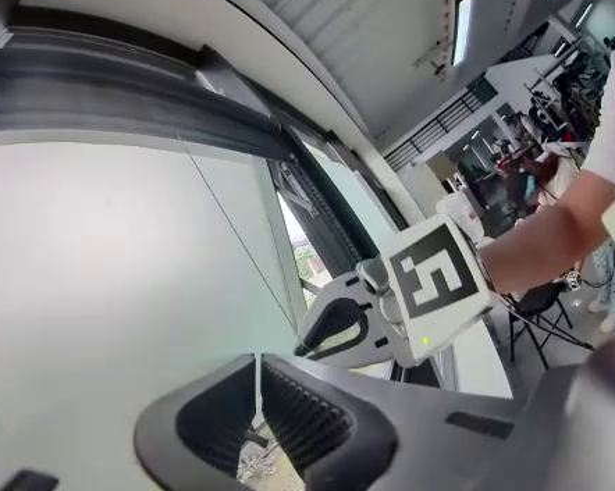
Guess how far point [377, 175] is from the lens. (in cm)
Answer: The depth is 311.0 cm.
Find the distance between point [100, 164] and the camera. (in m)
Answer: Roughly 0.261 m.
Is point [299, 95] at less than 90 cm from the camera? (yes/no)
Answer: No
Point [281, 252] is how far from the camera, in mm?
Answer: Approximately 692 mm.
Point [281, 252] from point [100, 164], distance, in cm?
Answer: About 55.2 cm apart.
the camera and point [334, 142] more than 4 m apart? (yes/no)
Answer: No
